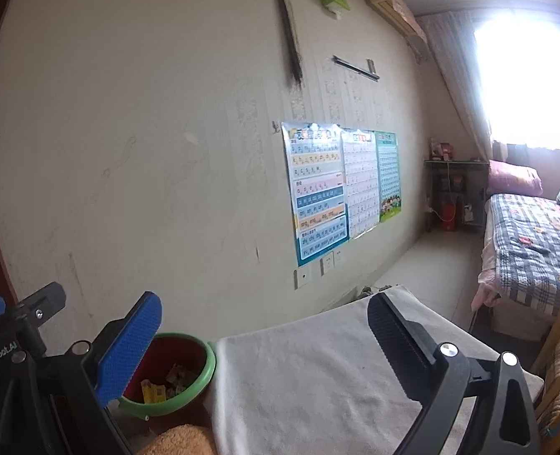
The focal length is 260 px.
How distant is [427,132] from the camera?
227.2cm

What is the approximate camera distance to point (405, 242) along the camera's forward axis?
1.96 m

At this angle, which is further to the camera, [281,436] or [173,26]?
[173,26]

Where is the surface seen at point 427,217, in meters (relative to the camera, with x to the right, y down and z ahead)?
(1.509, -0.093, 2.325)

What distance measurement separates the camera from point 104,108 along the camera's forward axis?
49.8cm

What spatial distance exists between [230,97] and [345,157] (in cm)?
67.3

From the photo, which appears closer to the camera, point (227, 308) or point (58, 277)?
point (58, 277)

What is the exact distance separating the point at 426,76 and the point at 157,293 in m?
3.15

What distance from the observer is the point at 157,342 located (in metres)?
0.54

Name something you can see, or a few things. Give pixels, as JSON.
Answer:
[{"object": "bed", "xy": [543, 243]}]

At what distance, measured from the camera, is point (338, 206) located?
47.69 inches

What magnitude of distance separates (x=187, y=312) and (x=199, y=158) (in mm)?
476

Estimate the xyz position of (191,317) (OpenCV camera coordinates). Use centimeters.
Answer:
(-28.0, 28.7, 75.1)

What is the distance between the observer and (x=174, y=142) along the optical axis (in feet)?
2.15

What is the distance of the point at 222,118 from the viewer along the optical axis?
0.75 metres

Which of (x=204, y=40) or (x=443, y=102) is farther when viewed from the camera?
(x=443, y=102)

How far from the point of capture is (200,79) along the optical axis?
26.40 inches

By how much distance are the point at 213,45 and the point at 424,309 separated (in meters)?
1.00
